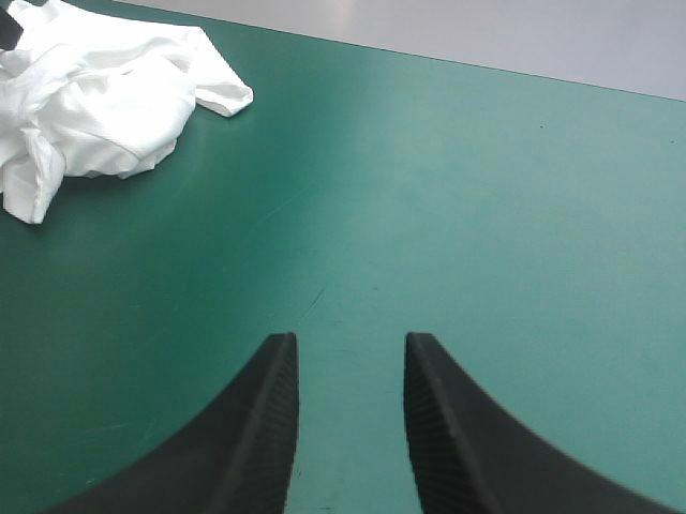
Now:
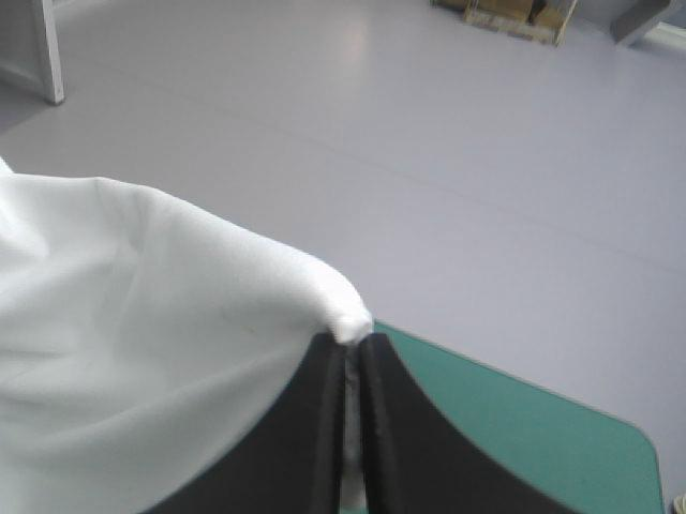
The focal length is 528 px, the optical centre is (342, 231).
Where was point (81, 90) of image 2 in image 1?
hidden
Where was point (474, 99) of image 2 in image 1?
out of view
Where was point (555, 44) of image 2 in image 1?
out of view
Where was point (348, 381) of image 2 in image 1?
on the gripper
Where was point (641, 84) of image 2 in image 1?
out of view
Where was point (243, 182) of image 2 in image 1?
hidden
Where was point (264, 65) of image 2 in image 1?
out of view
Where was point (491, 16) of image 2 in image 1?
out of view
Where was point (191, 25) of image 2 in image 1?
out of view
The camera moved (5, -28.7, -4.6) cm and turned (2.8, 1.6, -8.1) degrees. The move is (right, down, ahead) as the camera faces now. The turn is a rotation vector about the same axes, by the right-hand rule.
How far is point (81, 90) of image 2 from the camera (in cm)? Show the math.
Match in image 1: hidden, so can't triangulate
Estimated depth ~ 254.1 cm
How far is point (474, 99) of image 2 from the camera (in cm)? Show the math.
Match in image 1: out of view, so can't triangulate
Estimated depth ~ 338.4 cm
